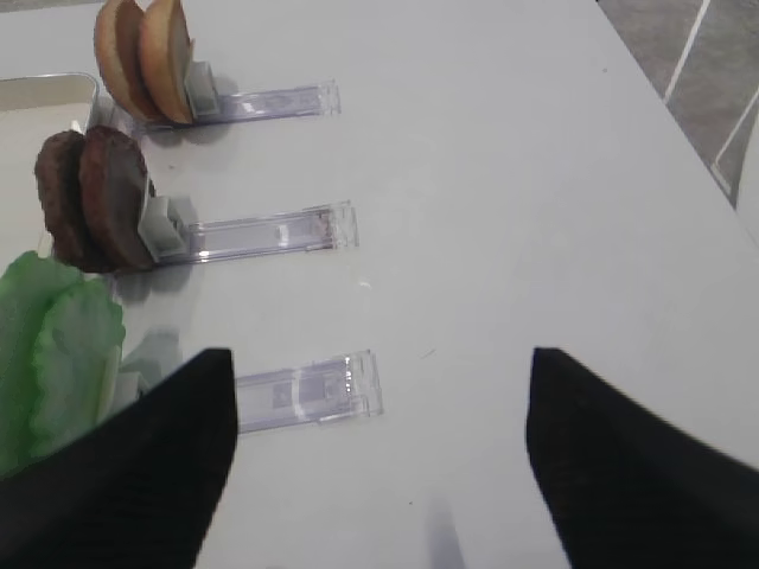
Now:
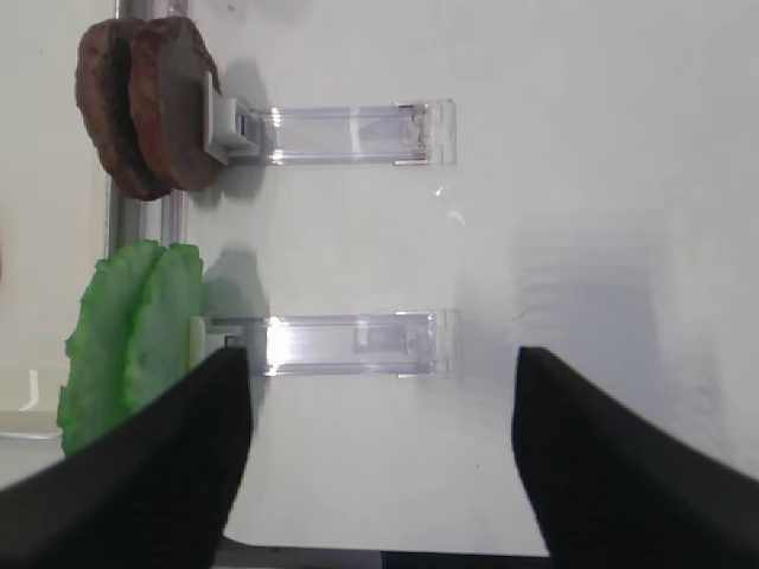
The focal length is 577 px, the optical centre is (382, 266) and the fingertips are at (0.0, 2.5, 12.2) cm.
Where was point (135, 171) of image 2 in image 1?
[74, 230]
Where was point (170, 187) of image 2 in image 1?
[103, 259]
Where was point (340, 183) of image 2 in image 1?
[259, 269]
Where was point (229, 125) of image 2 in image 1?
[162, 212]
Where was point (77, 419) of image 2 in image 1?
out of view
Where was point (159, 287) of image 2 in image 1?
[82, 296]
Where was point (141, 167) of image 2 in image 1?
[80, 224]
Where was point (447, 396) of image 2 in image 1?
[370, 436]
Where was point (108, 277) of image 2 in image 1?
[31, 265]
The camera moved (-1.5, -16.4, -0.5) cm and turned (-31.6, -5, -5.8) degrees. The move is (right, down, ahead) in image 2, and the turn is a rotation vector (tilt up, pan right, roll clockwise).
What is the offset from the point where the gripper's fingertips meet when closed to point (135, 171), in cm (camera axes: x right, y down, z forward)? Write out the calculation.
Match in image 1: (74, 230)
Lens distortion: small
Corrected for the turn = (74, 230) rotated by (31.6, 5, 5.8) degrees = (99, -167)
Parallax in y = -167 - 171 = -338 px
Pixels from centre = -167 - 266 = -433 px
Depth = (focal length * move down - pixels from centre * move ahead) / parallax = (577 * (-16.4) - (-433) * (-0.5)) / (-338) = (-9462.8 - 216.5) / (-338) = -9679.3 / (-338) = 28.6 cm
Right of the camera = (x - centre x) * depth / focal length = (135 - 382) * 28.6 / 577 = -12.2 cm
Down from the camera = (y - centre y) * depth / focal length = (171 - 266) * 28.6 / 577 = -4.7 cm
From the fingertips = (right, down, depth) - fingertips = (-12.2, -4.7, 28.6) - (0.0, 2.5, 12.2) = (-12.2, -7.2, 16.4) cm
Would the fingertips close on that exact spot? no
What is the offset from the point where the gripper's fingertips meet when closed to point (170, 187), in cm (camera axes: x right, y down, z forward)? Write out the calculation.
Match in image 1: (103, 259)
Lens distortion: small
Corrected for the turn = (103, 259) rotated by (31.6, 5, 5.8) degrees = (137, -123)
Parallax in y = -123 - 187 = -310 px
Pixels from centre = -123 - 266 = -389 px
Depth = (focal length * move down - pixels from centre * move ahead) / parallax = (577 * (-16.4) - (-389) * (-0.5)) / (-310) = (-9462.8 - 194.5) / (-310) = -9657.3 / (-310) = 31.2 cm
Right of the camera = (x - centre x) * depth / focal length = (170 - 382) * 31.2 / 577 = -11.5 cm
Down from the camera = (y - centre y) * depth / focal length = (187 - 266) * 31.2 / 577 = -4.3 cm
From the fingertips = (right, down, depth) - fingertips = (-11.5, -4.3, 31.2) - (0.0, 2.5, 12.2) = (-11.5, -6.8, 19.0) cm
Would the fingertips close on that exact spot? no
